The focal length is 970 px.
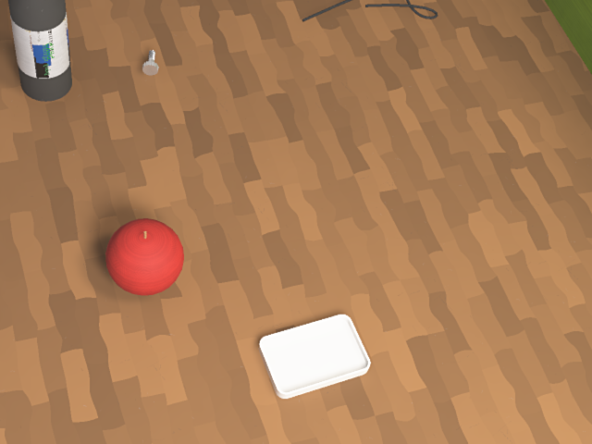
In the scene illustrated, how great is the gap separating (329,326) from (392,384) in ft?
0.291

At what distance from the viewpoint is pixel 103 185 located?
1088 mm

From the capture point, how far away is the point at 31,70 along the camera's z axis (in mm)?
1101

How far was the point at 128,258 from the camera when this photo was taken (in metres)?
0.963

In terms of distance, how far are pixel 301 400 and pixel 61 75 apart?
1.538 feet

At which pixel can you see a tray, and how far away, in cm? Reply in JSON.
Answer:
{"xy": [314, 356], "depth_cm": 100.0}

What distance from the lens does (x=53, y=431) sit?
923 millimetres

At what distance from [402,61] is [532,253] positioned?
1.030ft

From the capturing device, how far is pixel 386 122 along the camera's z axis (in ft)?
3.923

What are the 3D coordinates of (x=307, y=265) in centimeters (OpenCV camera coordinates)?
(1.3, 4.7, 106.5)

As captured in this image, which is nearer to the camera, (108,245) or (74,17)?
(108,245)

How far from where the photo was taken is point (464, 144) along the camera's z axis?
119.2 centimetres

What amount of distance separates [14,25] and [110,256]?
0.946 ft

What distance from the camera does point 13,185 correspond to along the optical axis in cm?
107.2

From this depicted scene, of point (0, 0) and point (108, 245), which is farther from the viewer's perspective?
point (0, 0)

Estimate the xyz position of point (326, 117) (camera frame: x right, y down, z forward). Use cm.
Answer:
(3.8, -12.8, 118.7)

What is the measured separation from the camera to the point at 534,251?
1116 millimetres
